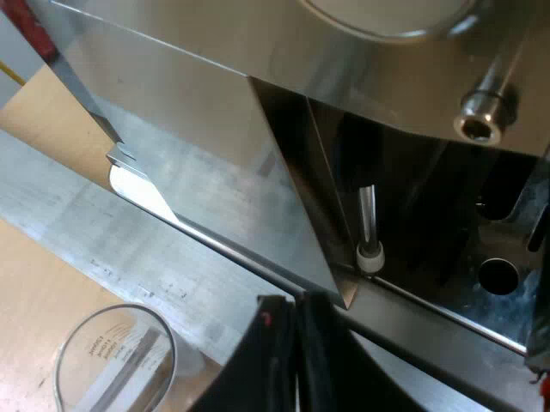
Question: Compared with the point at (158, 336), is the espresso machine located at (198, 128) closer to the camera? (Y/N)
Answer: Y

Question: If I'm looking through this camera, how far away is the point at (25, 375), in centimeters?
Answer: 33.4

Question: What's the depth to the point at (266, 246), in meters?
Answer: 0.253

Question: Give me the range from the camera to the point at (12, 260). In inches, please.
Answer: 14.9

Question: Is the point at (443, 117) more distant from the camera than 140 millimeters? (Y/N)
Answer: N

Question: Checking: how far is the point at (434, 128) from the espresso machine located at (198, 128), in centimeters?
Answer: 9.6

